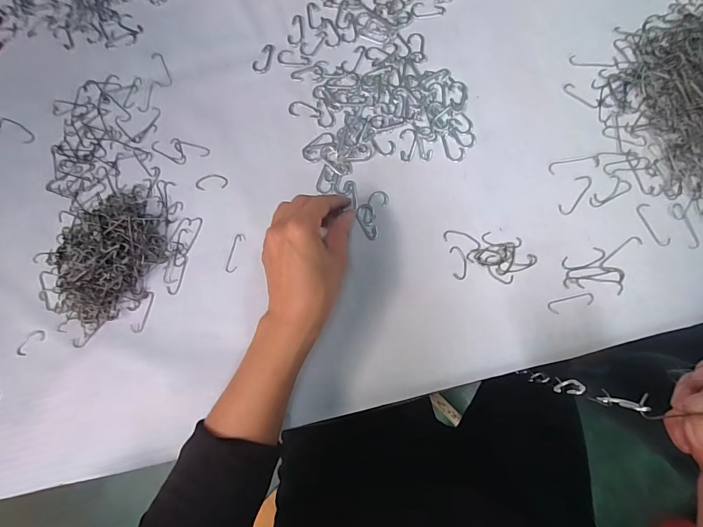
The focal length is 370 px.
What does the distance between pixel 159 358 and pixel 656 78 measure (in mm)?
557

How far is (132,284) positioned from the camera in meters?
0.386

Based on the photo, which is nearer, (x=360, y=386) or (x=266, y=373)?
(x=266, y=373)

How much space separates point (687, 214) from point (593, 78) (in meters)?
0.161

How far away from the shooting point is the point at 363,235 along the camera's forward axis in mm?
367

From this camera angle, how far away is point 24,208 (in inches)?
16.62

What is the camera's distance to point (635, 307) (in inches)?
12.32

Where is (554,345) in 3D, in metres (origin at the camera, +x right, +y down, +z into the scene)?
(0.183, 0.074, 0.317)

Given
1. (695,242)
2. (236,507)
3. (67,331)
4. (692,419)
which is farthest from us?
(67,331)

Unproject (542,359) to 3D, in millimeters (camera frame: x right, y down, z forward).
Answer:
(173, 87, 319)

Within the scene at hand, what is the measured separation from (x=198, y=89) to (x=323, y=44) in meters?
0.146

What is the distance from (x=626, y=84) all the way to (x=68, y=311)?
23.24 inches

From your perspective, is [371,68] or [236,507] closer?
[236,507]

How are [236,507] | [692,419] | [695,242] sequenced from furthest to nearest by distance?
[695,242], [236,507], [692,419]

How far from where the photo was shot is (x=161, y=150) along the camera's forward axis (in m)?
0.418

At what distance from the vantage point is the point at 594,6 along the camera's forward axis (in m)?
0.368

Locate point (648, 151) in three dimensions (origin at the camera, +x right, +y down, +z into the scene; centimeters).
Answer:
(28.8, -10.8, 33.5)

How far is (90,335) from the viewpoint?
1.268ft

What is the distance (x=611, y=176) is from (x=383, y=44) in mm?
270

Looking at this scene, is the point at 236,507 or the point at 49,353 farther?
the point at 49,353

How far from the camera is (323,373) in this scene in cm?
34.4

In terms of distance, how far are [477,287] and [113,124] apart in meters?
0.427

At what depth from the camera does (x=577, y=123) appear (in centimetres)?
35.2
